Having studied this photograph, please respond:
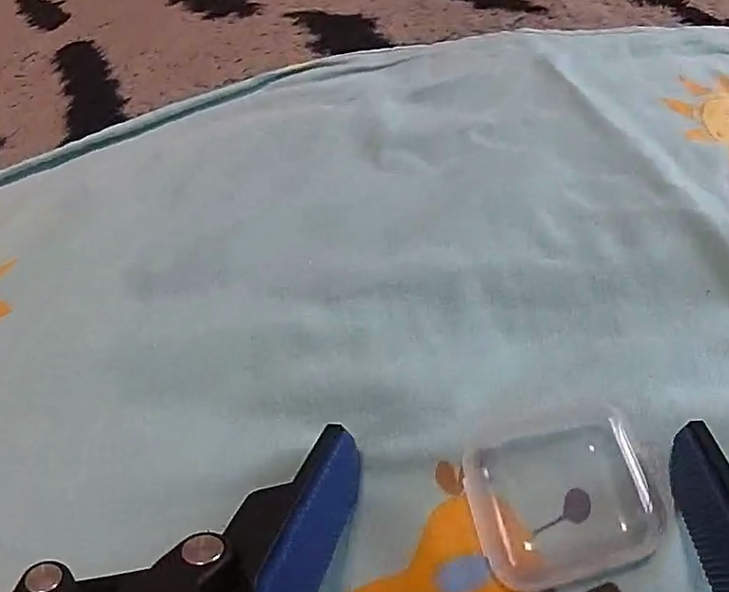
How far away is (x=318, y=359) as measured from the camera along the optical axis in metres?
0.14

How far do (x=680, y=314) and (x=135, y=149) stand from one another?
0.612ft

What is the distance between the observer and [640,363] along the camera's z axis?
0.397 feet

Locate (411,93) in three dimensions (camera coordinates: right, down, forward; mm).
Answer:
(14, -69, 193)

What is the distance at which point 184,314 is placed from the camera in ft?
0.49

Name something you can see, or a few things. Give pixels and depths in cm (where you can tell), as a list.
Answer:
- light blue printed sheet (423,263): 14.8 cm
- small clear plastic box (565,505)

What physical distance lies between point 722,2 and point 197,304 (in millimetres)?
282

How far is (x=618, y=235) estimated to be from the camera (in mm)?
143

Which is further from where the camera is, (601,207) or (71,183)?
(71,183)

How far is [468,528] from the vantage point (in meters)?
0.11

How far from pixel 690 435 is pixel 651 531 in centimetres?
2.2

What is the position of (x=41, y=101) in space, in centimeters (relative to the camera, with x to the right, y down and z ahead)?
(-16.6, -9.1, 24.8)

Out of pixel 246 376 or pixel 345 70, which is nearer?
pixel 246 376

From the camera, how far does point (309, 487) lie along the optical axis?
9.7 centimetres

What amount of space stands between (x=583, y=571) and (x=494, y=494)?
2.4cm

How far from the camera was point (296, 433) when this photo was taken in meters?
0.13

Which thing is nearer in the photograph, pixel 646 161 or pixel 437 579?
pixel 437 579

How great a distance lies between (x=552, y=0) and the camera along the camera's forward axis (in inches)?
9.30
